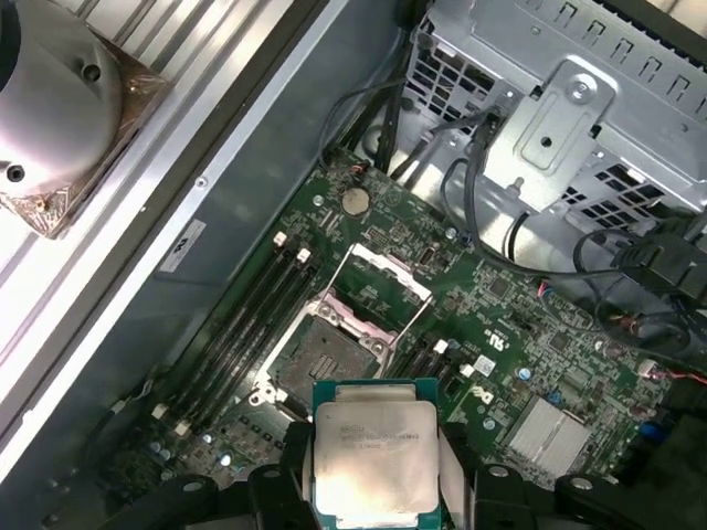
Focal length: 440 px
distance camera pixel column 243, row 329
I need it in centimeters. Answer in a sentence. Relative to the camera, pixel column 243, row 329 sits at a depth of 32.0 cm.
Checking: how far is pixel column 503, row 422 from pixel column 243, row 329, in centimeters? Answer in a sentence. Measured point to point, pixel column 503, row 422 and pixel column 243, row 329 are 19.9 cm apart.
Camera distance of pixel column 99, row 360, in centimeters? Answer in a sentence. Seen from the camera, pixel column 99, row 360 lies at a depth of 21.6 cm.
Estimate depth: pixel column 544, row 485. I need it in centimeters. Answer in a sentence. From the viewpoint of this photo, pixel column 544, row 485 is 31.2 cm away.
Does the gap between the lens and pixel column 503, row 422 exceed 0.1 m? Yep
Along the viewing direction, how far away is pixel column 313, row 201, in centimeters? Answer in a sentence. Pixel column 313, row 201 is at a depth of 32.7 cm.
